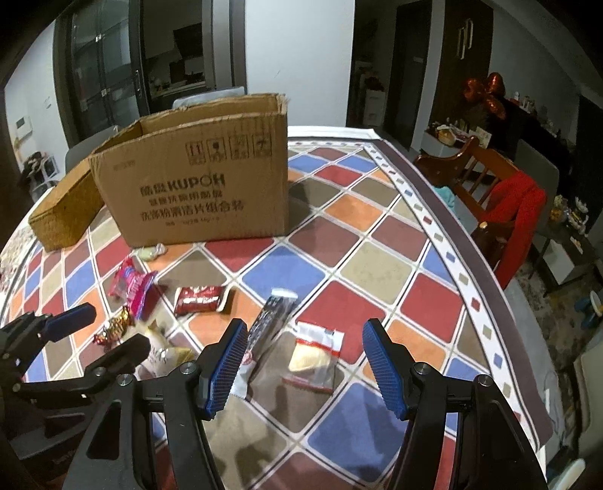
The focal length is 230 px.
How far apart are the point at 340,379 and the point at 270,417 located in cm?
6.6

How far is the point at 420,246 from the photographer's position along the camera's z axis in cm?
28.0

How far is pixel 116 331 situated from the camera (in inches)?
6.89

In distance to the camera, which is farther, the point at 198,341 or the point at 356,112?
the point at 356,112

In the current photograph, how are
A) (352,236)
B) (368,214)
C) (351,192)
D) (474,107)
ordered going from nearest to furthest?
(352,236)
(368,214)
(351,192)
(474,107)

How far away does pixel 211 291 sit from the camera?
8.18 inches

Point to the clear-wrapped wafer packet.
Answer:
(315, 354)

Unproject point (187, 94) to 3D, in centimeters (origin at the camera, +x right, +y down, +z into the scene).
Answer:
(-165.4, -231.9, 232.8)

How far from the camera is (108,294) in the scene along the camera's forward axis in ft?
0.705

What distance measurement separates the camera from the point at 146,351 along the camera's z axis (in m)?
0.116

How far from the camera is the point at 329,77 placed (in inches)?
40.42

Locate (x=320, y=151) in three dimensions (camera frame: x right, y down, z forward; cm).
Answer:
(3.5, -23.6, 47.0)

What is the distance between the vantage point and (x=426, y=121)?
74.58 inches

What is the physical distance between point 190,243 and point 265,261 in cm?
10.7

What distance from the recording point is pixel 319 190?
14.12 inches

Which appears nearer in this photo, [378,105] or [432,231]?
[432,231]

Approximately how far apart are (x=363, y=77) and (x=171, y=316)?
3.835 meters

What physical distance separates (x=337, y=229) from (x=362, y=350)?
0.522 feet
